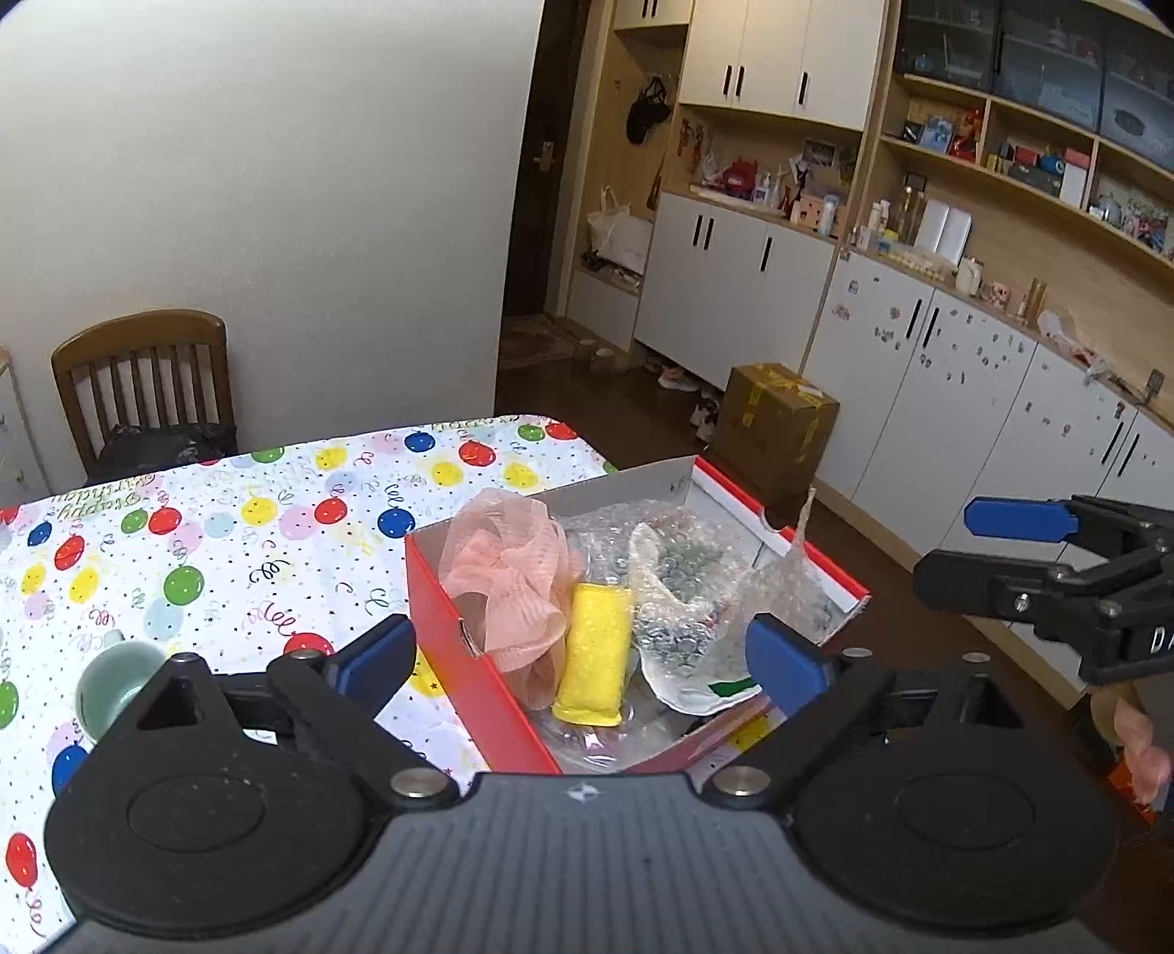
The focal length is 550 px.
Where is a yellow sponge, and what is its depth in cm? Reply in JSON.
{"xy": [595, 646], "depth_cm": 33.0}
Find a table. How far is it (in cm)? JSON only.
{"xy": [221, 529], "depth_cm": 46.4}
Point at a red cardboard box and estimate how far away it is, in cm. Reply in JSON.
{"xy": [464, 649], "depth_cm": 31.0}
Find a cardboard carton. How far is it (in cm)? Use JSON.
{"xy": [778, 426], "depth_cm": 184.2}
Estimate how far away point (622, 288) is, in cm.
276.9
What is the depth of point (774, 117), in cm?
179.9
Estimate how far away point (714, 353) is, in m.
2.354
